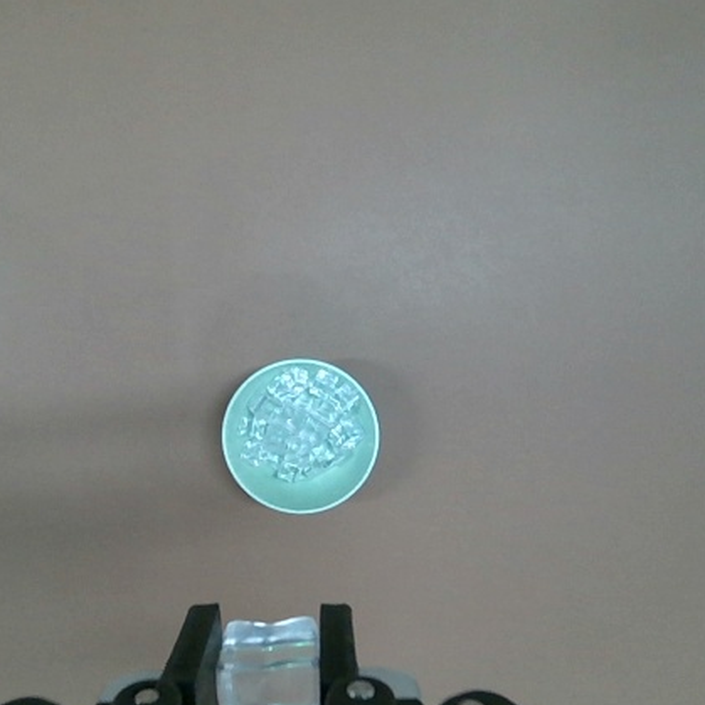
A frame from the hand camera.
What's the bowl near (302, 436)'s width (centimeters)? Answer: Roughly 13.6 centimeters.
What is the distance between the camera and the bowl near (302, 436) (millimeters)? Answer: Roughly 582 millimeters.
